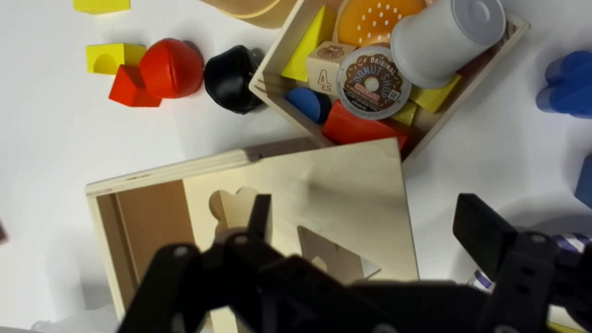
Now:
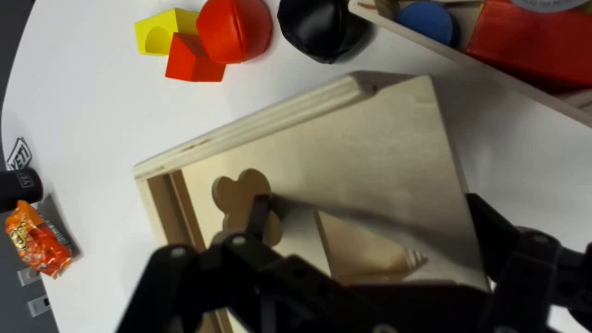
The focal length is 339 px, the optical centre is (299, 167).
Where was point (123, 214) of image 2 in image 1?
[56, 207]
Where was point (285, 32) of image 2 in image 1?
[207, 89]
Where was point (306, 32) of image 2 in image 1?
[222, 93]
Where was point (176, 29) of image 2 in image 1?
[123, 62]
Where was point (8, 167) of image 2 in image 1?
out of view
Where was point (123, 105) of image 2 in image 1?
[68, 109]
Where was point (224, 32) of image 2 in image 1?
[161, 76]
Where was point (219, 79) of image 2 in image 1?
[156, 107]
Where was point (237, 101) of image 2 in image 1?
[170, 126]
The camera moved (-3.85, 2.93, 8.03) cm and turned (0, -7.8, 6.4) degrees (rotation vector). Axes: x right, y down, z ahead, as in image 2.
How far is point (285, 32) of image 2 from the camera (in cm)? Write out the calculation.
Same point in image 1: (207, 89)
Lens distortion: small
Without the rotation = (207, 89) rotated by (0, 7.8, -6.4) degrees = (247, 99)
Shift in y = 99 − 32 = 67 px
Pixels from centre = 99 − 167 = -68 px
Depth = (focal length × move down − pixels from centre × move ahead) ÷ shift = (339 × 2.93 − (-68) × 8.03) ÷ 67 = (993.27 − (-546.04)) ÷ 67 = 1539.31 ÷ 67 = 23.0 cm
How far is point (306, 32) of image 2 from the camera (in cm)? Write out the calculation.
Same point in image 1: (222, 93)
Lens distortion: small
Without the rotation = (222, 93) rotated by (0, 7.8, -6.4) degrees = (262, 101)
Shift in y = 101 − 32 = 69 px
Pixels from centre = 101 − 167 = -66 px
Depth = (focal length × move down − pixels from centre × move ahead) ÷ shift = (339 × 2.93 − (-66) × 8.03) ÷ 69 = (993.27 − (-529.98)) ÷ 69 = 1523.25 ÷ 69 = 22.1 cm
